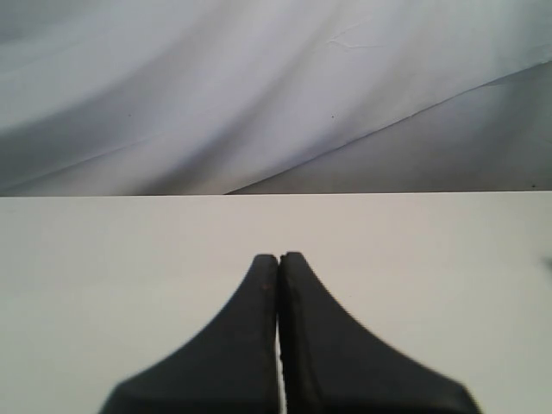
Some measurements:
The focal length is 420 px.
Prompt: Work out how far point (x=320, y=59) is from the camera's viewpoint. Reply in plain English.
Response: The range from the camera to point (x=320, y=59) is 88.3 centimetres.

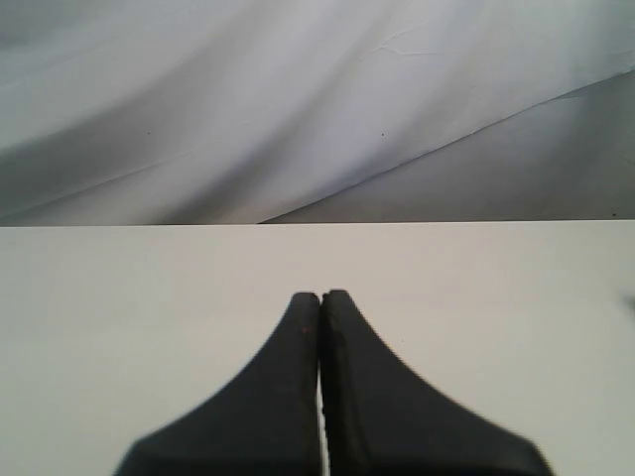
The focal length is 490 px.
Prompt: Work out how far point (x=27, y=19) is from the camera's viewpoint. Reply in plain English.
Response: The range from the camera to point (x=27, y=19) is 84.7 centimetres.

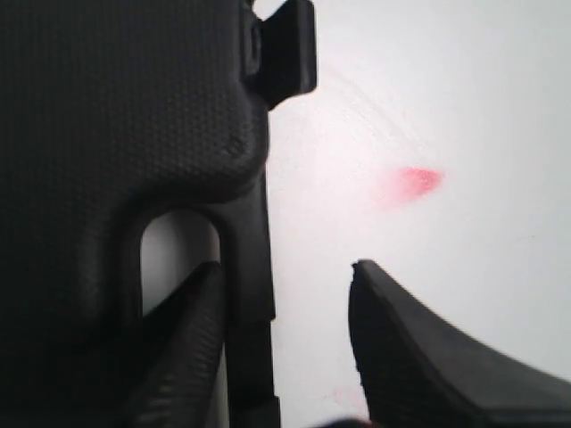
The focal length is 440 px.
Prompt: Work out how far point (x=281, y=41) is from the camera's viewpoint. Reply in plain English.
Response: The range from the camera to point (x=281, y=41) is 11.6 centimetres.

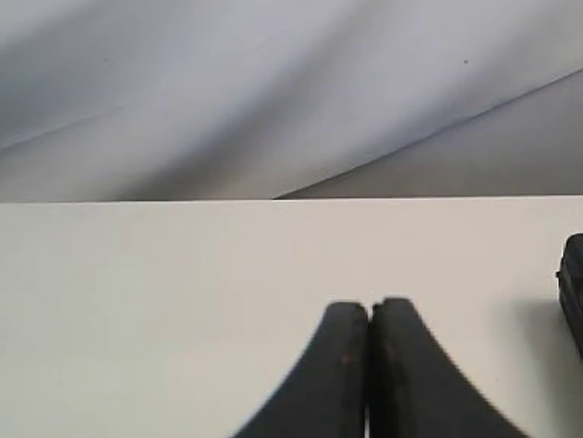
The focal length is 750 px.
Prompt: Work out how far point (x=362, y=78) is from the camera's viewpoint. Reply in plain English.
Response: The range from the camera to point (x=362, y=78) is 91.5 centimetres.

